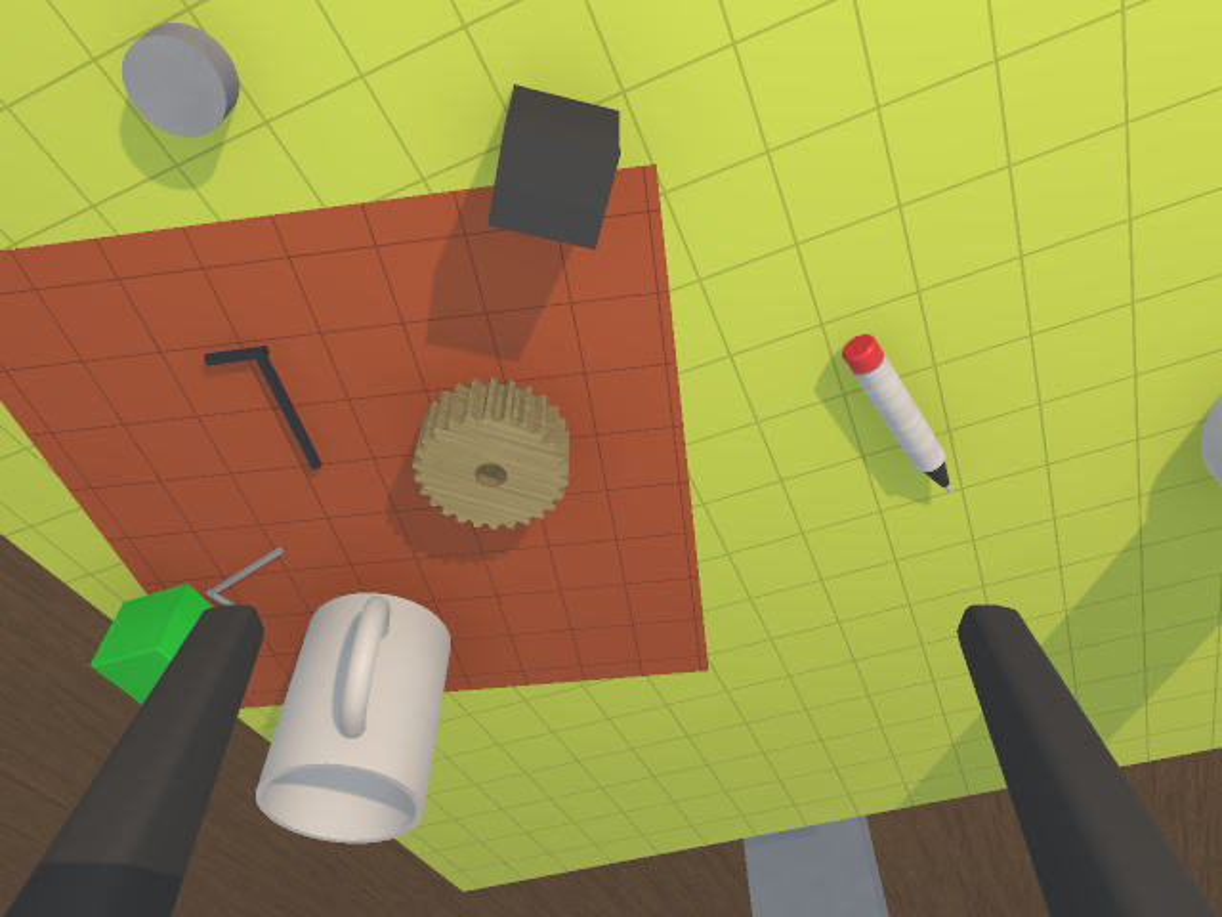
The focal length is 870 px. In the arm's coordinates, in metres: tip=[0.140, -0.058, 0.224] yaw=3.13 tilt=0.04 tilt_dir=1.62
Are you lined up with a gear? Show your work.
Gear: at (493, 436)
Spot straight below the gripper: (609, 156)
Error right in the picture ≈ -0.042 m
Error up in the picture ≈ -0.104 m
Picture right, in the arm's axes = (cos(yaw), sin(yaw)) = (cos(3.13), sin(3.13)) = (-1.000, 0.012)
Picture up, in the arm's axes = (-sin(yaw), cos(yaw)) = (-0.012, -1.000)
Move = error right · picture right + error up · picture up = -0.042 · (-1.000, 0.012) + (-0.104) · (-0.012, -1.000) = (0.043, 0.103) m
Target = tip + move = (0.140, -0.058) + (0.043, 0.103) = (0.183, 0.045) m
Distance to move = √(0.043² + 0.103²) = 0.112 m
Lined up (within 0.02 m)? 0.112 ≥ 0.02, so no
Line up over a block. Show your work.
Block: at (554, 167)
Spot straight below the gripper: (609, 156)
Error right in the picture ≈ -0.015 m
Error up in the picture ≈ -0.002 m
Picture right, in the arm's axes = (cos(yaw), sin(yaw)) = (cos(3.13), sin(3.13)) = (-1.000, 0.012)
Picture up, in the arm's axes = (-sin(yaw), cos(yaw)) = (-0.012, -1.000)
Move = error right · picture right + error up · picture up = -0.015 · (-1.000, 0.012) + (-0.002) · (-0.012, -1.000) = (0.015, 0.002) m
Target = tip + move = (0.140, -0.058) + (0.015, 0.002) = (0.155, -0.056) m
Distance to move = √(0.015² + 0.002²) = 0.015 m
Lined up to begin with (within 0.02 m)? 0.015 < 0.02, so yes
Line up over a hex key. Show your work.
Hex key: at (275, 388)
Spot straight below the gripper: (609, 156)
Error right in the picture ≈ -0.121 m
Error up in the picture ≈ -0.096 m
Picture right, in the arm's axes = (cos(yaw), sin(yaw)) = (cos(3.13), sin(3.13)) = (-1.000, 0.012)
Picture up, in the arm's axes = (-sin(yaw), cos(yaw)) = (-0.012, -1.000)
Move = error right · picture right + error up · picture up = -0.121 · (-1.000, 0.012) + (-0.096) · (-0.012, -1.000) = (0.122, 0.095) m
Target = tip + move = (0.140, -0.058) + (0.122, 0.095) = (0.262, 0.037) m
Distance to move = √(0.122² + 0.095²) = 0.155 m
Lined up to begin with (within 0.02 m)? 0.155 ≥ 0.02, so no
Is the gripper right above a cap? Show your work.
Cap: at (180, 79)
Spot straight below the gripper: (609, 156)
Error right in the picture ≈ -0.116 m
Error up in the picture ≈ 0.014 m
Picture right, in the arm's axes = (cos(yaw), sin(yaw)) = (cos(3.13), sin(3.13)) = (-1.000, 0.012)
Picture up, in the arm's axes = (-sin(yaw), cos(yaw)) = (-0.012, -1.000)
Move = error right · picture right + error up · picture up = -0.116 · (-1.000, 0.012) + 0.014 · (-0.012, -1.000) = (0.116, -0.015) m
Target = tip + move = (0.140, -0.058) + (0.116, -0.015) = (0.256, -0.073) m
Distance to move = √(0.116² + (-0.015)²) = 0.117 m
Lined up (within 0.02 m)? 0.117 ≥ 0.02, so no
